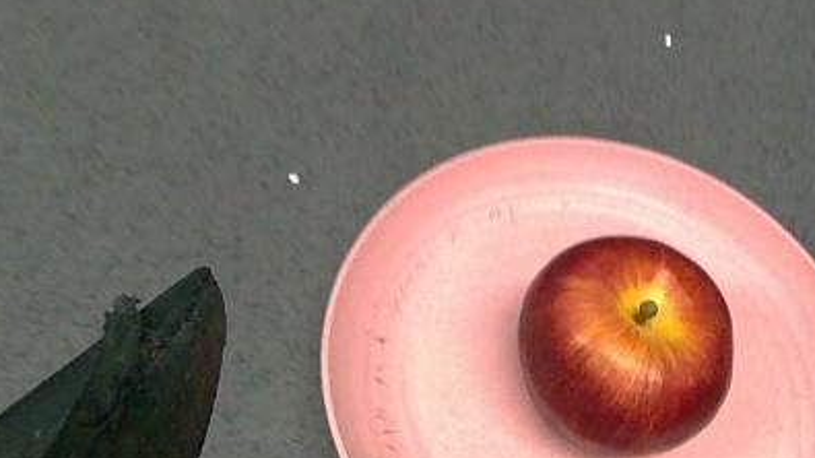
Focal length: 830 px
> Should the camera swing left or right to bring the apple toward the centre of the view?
right
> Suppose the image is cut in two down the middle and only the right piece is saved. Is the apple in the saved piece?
yes
